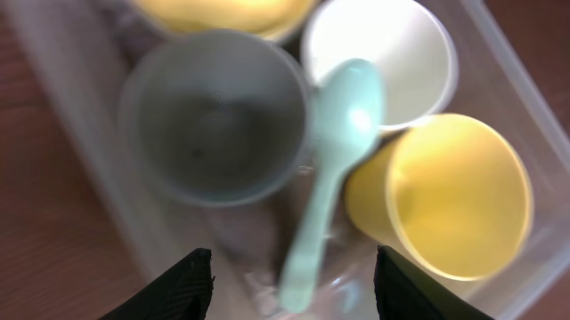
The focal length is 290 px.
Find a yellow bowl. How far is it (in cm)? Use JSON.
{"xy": [440, 192], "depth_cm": 18.2}
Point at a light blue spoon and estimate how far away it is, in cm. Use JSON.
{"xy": [349, 101], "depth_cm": 12.7}
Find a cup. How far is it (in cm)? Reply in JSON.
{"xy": [216, 121], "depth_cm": 20.1}
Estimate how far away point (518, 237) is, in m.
0.13
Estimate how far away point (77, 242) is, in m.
0.18
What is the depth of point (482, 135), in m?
0.14
